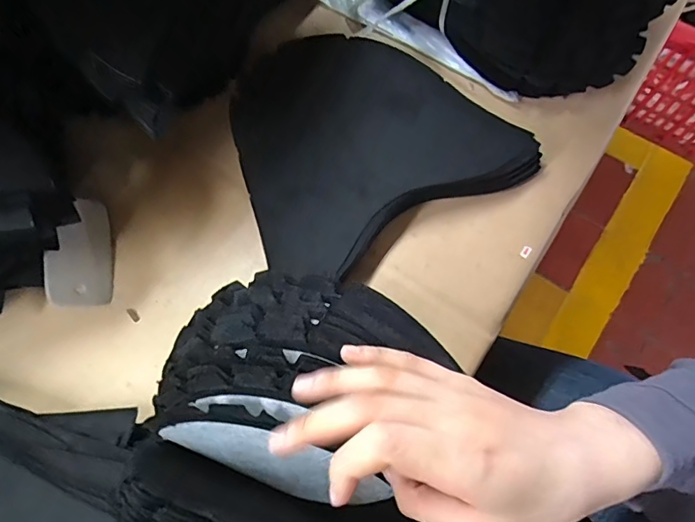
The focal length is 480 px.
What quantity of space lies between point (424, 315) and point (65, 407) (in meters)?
0.319

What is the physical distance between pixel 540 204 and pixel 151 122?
0.349 metres

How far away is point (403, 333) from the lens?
0.923 feet

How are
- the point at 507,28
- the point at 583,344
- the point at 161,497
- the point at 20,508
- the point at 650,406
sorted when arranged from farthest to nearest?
the point at 583,344, the point at 507,28, the point at 20,508, the point at 650,406, the point at 161,497

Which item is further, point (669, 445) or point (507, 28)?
point (507, 28)

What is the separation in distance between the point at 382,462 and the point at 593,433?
12.3cm

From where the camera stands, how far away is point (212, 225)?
1.487 ft

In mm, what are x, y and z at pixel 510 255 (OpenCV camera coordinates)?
(146, -5, 431)

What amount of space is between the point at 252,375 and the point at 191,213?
24.8 centimetres

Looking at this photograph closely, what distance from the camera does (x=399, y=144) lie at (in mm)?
433

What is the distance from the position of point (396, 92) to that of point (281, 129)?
0.110m

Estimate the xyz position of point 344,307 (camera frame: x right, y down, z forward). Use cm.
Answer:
(-0.2, 2.7, 27.7)

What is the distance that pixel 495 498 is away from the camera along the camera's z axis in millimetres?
214

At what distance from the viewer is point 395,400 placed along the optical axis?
0.750ft

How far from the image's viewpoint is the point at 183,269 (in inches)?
17.40

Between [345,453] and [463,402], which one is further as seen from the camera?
[463,402]

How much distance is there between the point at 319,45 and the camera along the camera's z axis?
1.468ft

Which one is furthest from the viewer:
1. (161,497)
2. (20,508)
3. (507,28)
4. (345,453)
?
(507,28)

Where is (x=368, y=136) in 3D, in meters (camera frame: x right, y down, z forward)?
(0.019, -0.112, 0.434)

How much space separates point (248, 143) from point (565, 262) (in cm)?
101.0

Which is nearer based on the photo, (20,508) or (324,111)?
(20,508)

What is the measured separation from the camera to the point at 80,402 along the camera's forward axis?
41.4cm

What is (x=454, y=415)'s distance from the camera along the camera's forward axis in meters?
0.228
